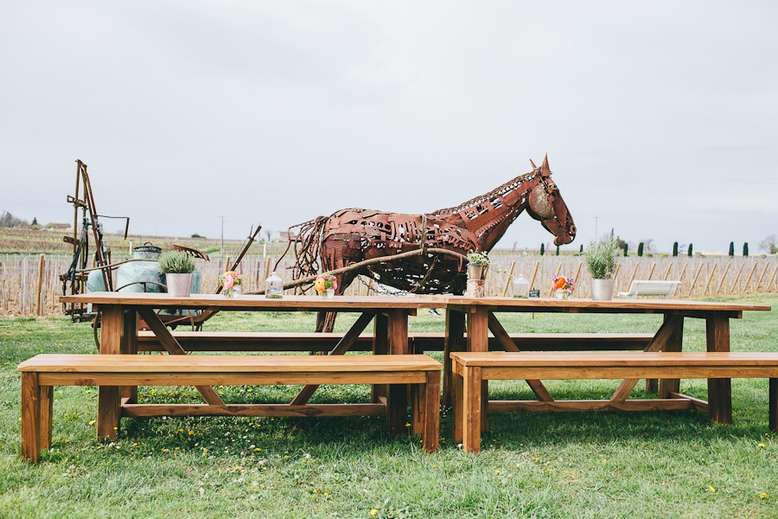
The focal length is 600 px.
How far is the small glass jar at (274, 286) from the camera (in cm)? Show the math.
Opposite edges: (274, 271), (274, 298)
Physical size: about 20.1 cm
Size in pixels = 298 - 271 = 27 px
Distance from the camera = focal length * physical size / size in pixels = 600 * 20.1 / 27 = 446.7 cm
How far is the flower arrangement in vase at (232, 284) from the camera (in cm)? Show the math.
Opposite edges: (231, 270), (231, 297)
Physical size: about 20.1 cm
Size in pixels = 297 - 270 = 27 px
Distance from the camera = focal length * physical size / size in pixels = 600 * 20.1 / 27 = 446.7 cm
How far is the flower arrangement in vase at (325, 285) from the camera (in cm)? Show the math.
Opposite edges: (326, 273), (326, 298)
Physical size: about 19.5 cm
Size in pixels = 298 - 273 = 25 px
Distance from the camera = focal length * physical size / size in pixels = 600 * 19.5 / 25 = 468.0 cm
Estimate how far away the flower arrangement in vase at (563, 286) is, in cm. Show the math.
Opposite edges: (551, 287), (574, 287)
Physical size: about 18.4 cm
Size in pixels = 574 - 551 = 23 px
Distance from the camera = focal length * physical size / size in pixels = 600 * 18.4 / 23 = 480.0 cm
